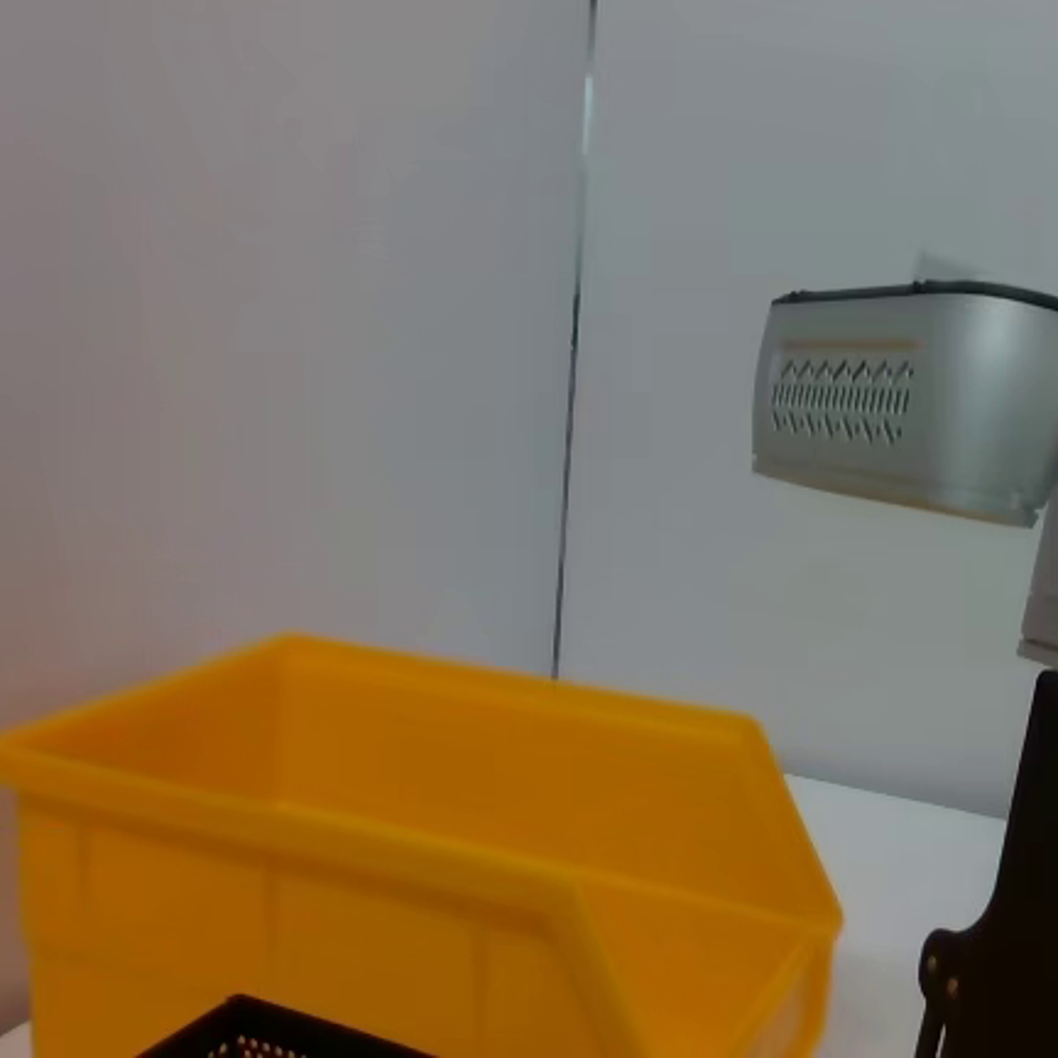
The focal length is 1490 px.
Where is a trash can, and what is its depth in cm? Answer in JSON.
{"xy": [439, 865], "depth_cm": 36.9}
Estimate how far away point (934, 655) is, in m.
0.760
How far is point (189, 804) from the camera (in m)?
0.393
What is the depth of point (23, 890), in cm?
42.5
